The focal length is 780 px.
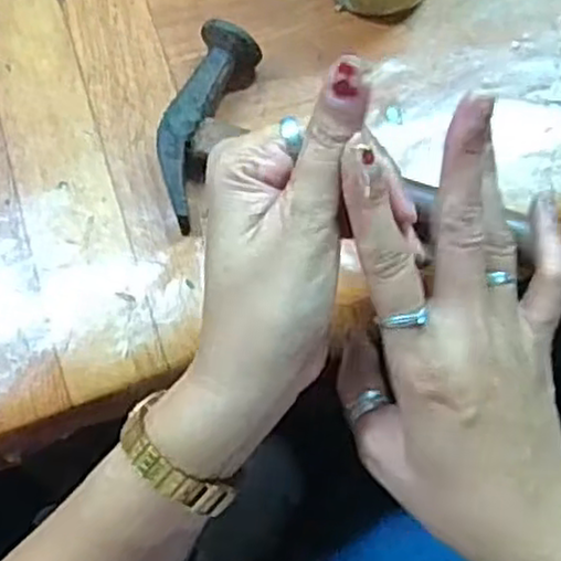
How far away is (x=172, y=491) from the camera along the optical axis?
30.2 centimetres

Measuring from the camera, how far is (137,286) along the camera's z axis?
412 millimetres

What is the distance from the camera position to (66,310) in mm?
407

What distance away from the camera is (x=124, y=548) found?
31.4 cm

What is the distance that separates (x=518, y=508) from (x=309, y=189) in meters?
0.14

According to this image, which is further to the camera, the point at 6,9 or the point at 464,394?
the point at 6,9

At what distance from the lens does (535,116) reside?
43.6cm

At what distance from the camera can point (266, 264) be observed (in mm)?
280

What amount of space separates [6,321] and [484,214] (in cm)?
24.6

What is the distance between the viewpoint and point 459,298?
29.4 centimetres

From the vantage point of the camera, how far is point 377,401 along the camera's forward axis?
330mm

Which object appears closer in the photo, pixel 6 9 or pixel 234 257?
pixel 234 257

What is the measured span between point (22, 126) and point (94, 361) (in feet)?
0.47

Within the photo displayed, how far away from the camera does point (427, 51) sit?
1.488ft

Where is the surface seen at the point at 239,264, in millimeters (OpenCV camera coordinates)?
(-14, -6, 282)

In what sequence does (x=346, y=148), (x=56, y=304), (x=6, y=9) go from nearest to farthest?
1. (x=346, y=148)
2. (x=56, y=304)
3. (x=6, y=9)

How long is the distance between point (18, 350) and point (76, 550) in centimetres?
12.6

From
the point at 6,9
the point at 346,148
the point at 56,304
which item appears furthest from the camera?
the point at 6,9

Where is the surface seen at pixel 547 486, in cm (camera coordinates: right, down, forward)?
(10.3, 7.9, 30.0)

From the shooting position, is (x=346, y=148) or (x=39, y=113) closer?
(x=346, y=148)

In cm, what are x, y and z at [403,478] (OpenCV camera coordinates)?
(4.9, 7.8, 31.0)

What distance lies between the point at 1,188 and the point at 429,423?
268 mm

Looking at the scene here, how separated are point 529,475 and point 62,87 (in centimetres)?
32.6
